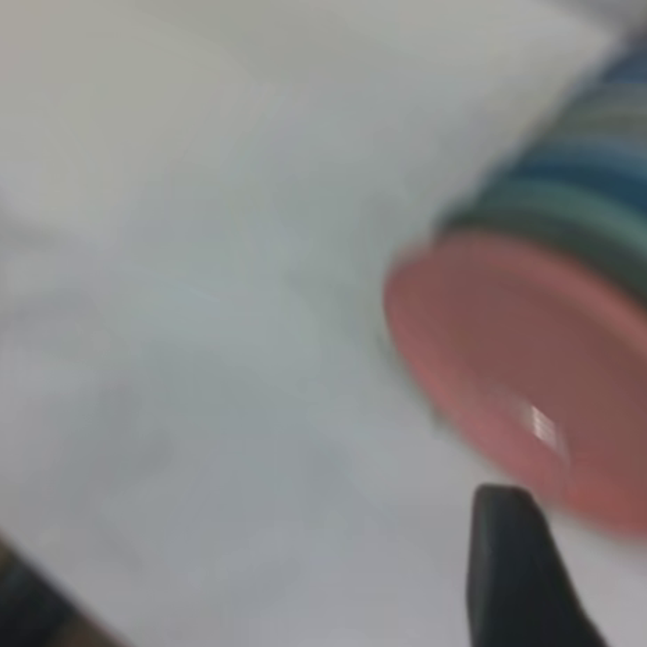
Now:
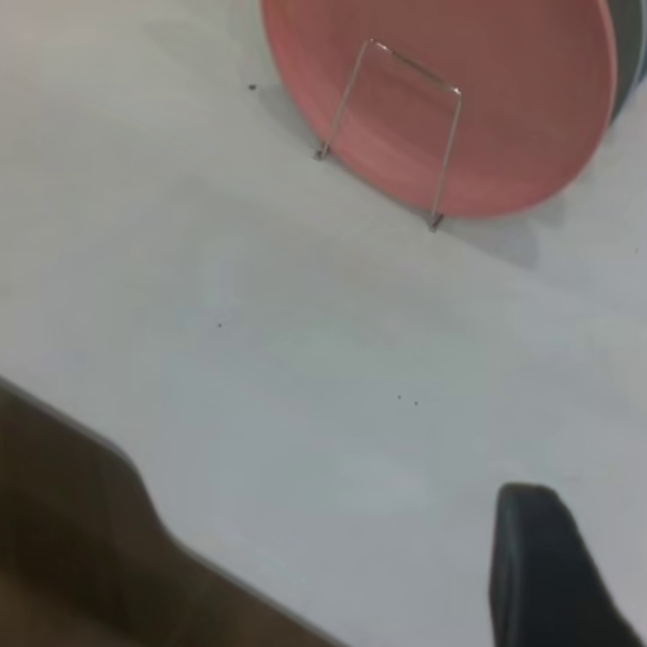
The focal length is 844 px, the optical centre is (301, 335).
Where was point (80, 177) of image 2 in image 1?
[202, 436]
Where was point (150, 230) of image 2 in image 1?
[260, 499]
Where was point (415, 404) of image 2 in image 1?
out of view
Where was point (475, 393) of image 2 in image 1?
out of view
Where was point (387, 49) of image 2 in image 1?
[504, 349]
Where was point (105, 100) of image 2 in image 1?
[234, 352]
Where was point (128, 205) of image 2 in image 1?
[243, 469]
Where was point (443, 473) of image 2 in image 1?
out of view
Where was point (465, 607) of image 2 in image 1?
out of view
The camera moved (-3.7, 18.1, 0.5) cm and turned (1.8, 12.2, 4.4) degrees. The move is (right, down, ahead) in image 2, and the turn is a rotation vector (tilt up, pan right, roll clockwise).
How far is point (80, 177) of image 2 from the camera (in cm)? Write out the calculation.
Same point in image 1: (202, 436)
Lens distortion: small
With the camera's turn undone = (202, 436) rotated by (-1.8, -12.2, -4.4) degrees = (21, 484)
Disparity in y = 484 - 177 = 307 px
Pixels from centre = 484 - 335 = 149 px
Depth = (focal length × move down - pixels from centre × move ahead) / disparity = (844 × 18.1 - 149 × 0.5) / 307 = (15276.4 - 74.5) / 307 = 15201.9 / 307 = 49.5 cm
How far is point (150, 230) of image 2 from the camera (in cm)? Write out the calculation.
Same point in image 1: (260, 499)
Lens distortion: small
With the camera's turn undone = (260, 499) rotated by (-1.8, -12.2, -4.4) degrees = (89, 542)
Disparity in y = 542 - 230 = 312 px
Pixels from centre = 542 - 335 = 207 px
Depth = (focal length × move down - pixels from centre × move ahead) / disparity = (844 × 18.1 - 207 × 0.5) / 312 = (15276.4 - 103.5) / 312 = 15172.9 / 312 = 48.6 cm
